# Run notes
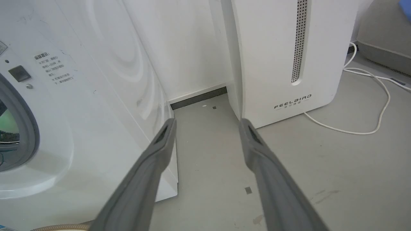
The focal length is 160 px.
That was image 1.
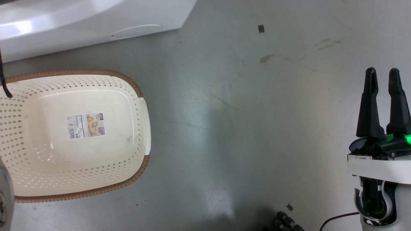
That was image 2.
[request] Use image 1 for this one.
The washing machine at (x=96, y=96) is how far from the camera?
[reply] It's roughly 0.256 m from the lens.
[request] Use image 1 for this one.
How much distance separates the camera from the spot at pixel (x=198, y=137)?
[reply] It's about 0.705 m away.
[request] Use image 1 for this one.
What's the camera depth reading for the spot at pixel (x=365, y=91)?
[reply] Approximately 0.642 m.
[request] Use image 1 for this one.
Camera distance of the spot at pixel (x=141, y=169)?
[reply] About 0.070 m from the camera.
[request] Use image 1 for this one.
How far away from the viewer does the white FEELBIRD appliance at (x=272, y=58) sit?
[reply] I'd say 0.442 m.
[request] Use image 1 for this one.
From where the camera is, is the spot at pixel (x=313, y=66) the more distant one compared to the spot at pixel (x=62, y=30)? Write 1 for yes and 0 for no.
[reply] 1
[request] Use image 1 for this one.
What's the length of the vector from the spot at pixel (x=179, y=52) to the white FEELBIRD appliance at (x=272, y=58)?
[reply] roughly 0.445 m
